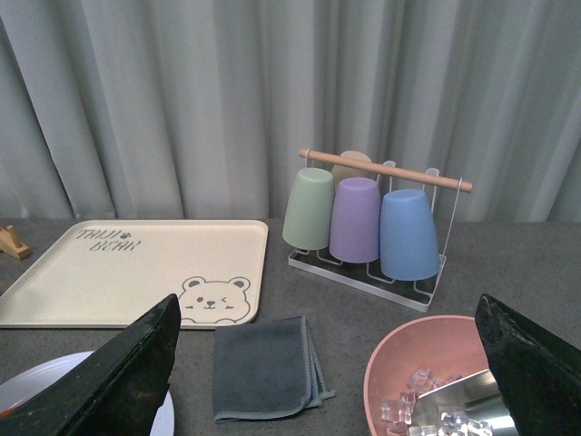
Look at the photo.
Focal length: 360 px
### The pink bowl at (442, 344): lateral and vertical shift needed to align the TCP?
Right: 15.1 centimeters, then down: 23.1 centimeters.

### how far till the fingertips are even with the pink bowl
18.8 centimeters.

